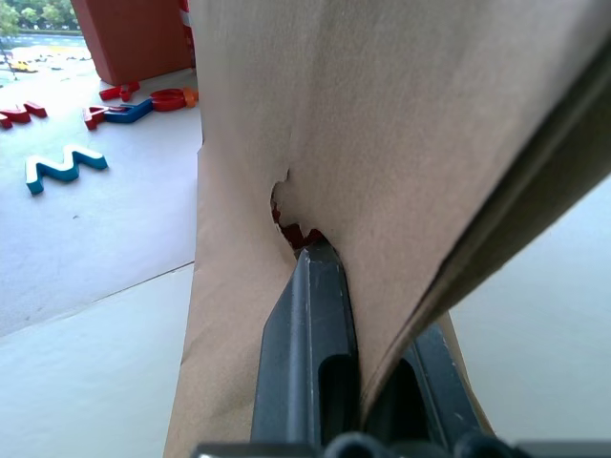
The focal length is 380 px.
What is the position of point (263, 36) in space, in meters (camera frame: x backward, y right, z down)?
(-0.094, -0.010, -0.049)

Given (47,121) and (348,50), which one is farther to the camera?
(47,121)

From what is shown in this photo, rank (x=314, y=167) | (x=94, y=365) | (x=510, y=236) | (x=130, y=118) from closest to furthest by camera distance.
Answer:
(x=510, y=236), (x=314, y=167), (x=94, y=365), (x=130, y=118)

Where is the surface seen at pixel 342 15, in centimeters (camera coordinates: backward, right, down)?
(-6.7, 0.7, -3.9)

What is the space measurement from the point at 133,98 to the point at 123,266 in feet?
0.886

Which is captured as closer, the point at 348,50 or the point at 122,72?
the point at 348,50

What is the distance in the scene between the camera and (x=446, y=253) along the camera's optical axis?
0.067 meters

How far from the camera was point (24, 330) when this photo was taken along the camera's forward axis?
15.9 centimetres

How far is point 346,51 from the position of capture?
0.069 m

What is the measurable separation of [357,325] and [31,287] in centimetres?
18.0

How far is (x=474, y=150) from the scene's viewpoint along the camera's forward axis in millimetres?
60

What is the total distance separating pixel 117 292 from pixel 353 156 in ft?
0.478

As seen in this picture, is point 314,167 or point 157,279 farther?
point 157,279

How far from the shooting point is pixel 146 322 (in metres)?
0.157

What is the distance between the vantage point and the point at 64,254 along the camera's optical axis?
0.198m

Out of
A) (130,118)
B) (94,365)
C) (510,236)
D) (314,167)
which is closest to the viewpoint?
(510,236)

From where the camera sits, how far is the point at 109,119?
0.341m

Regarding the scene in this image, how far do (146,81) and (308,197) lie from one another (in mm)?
414

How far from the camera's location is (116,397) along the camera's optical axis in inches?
5.13

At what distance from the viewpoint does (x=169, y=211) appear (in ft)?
0.732

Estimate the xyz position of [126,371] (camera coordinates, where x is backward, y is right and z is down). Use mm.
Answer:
(-138, -66, 52)

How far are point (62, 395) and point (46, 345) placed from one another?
2.9 cm

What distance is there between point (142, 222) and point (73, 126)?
18.8 cm
